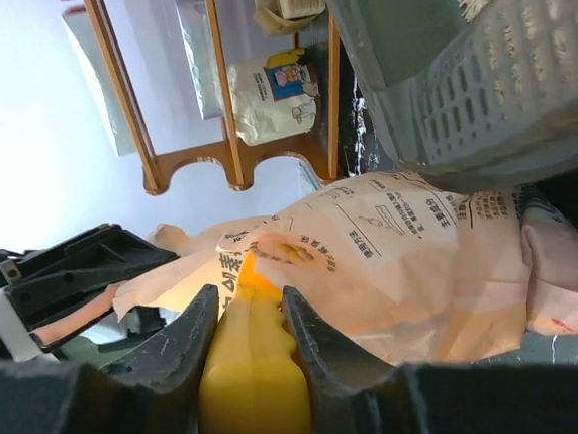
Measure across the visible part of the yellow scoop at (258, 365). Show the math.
Real span ≈ 1.9 cm
Edge pixels: (205, 365), (296, 365)
Span in pixels = 296 - 205 = 91 px
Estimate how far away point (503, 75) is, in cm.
15.6
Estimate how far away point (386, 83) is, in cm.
24.2
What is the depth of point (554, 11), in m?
0.13
